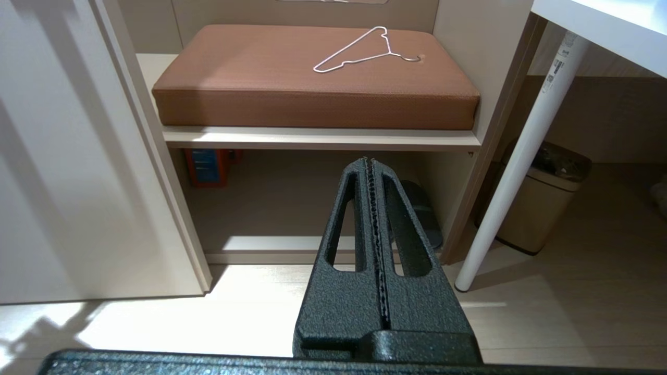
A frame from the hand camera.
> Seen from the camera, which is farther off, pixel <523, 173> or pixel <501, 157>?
pixel <501, 157>
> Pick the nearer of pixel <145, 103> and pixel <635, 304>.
pixel <145, 103>
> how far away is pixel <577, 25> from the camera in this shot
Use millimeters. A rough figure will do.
440
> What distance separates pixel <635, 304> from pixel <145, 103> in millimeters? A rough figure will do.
1246
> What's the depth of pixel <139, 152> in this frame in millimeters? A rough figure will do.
594
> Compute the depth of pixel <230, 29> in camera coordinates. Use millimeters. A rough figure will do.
933
